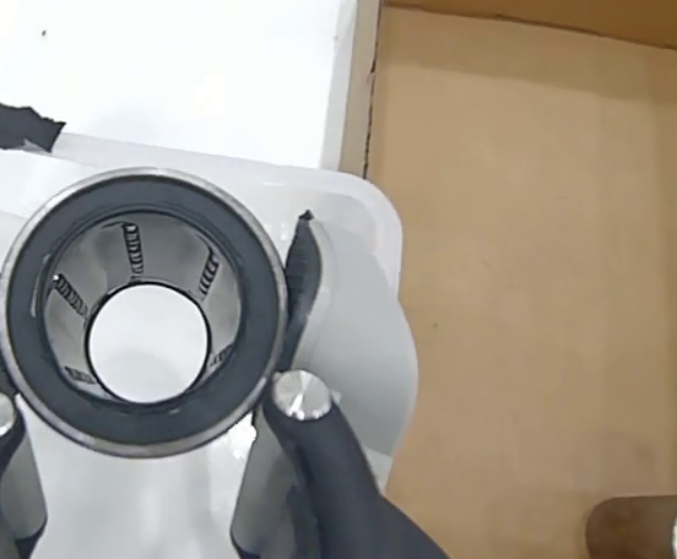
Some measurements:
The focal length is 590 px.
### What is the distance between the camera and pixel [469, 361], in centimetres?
28.8cm

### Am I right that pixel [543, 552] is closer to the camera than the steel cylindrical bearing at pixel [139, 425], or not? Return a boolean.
False

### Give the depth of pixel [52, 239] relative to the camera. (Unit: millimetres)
96mm

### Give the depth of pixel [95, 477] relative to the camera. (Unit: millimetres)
235mm

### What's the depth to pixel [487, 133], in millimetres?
330mm

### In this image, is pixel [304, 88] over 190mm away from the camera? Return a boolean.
True

